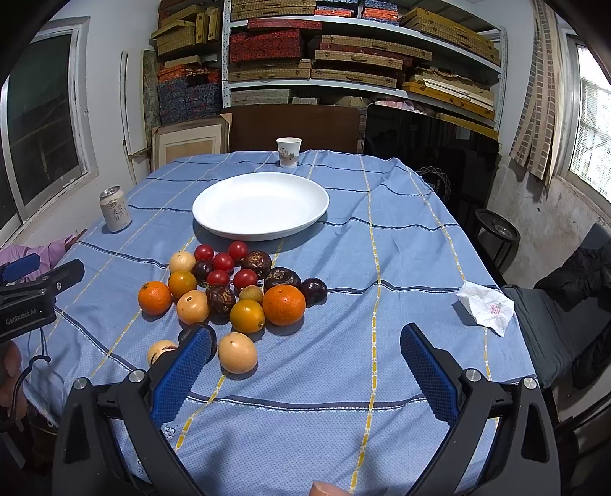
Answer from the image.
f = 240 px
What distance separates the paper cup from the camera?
61.4 cm

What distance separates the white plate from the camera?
46.2 cm

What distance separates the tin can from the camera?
36.1 cm

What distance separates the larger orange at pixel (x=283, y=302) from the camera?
24.2 cm

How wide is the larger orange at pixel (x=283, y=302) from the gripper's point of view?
4.6 cm

